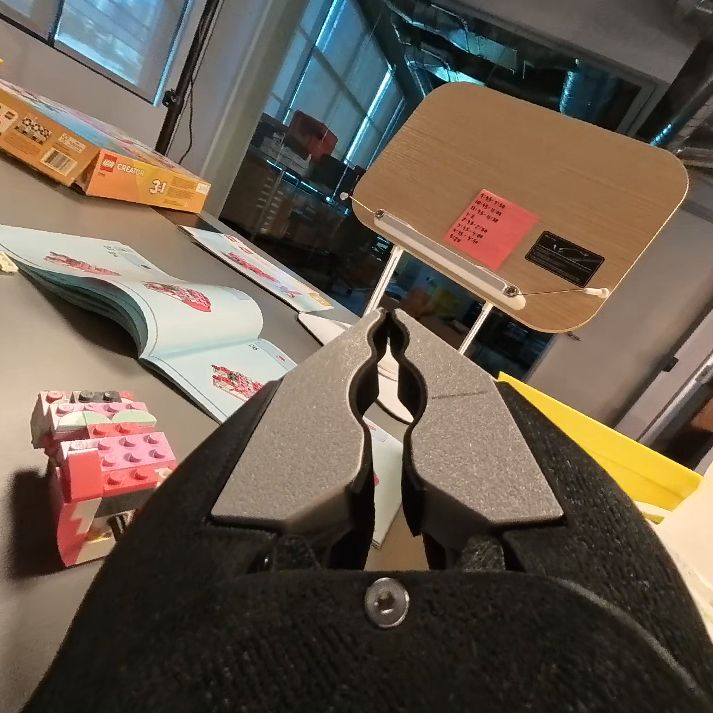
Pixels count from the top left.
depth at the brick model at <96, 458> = 5 inches.
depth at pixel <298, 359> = 15 inches.
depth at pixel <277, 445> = 3 inches.
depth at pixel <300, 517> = 3 inches.
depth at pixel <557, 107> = 144 inches.
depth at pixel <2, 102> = 18 inches.
